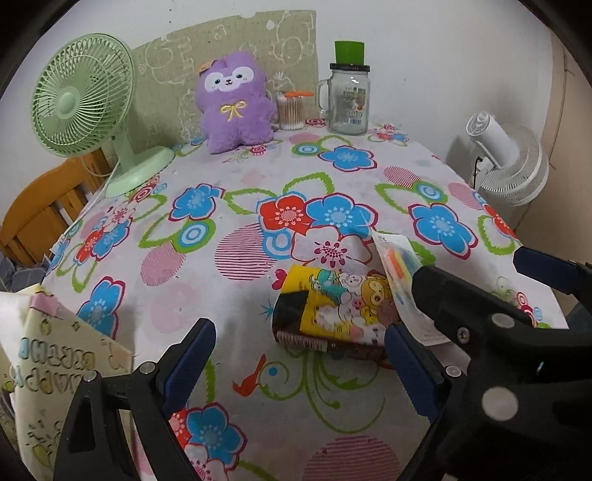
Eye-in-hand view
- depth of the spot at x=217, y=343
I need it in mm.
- roughly 143 millimeters
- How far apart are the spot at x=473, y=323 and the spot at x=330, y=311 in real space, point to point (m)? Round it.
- roughly 0.09 meters
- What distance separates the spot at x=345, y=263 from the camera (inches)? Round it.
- roughly 7 inches
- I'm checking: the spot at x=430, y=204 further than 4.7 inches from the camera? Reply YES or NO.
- YES
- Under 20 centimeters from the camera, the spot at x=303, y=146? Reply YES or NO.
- NO
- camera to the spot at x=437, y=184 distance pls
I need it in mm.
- roughly 257 millimeters
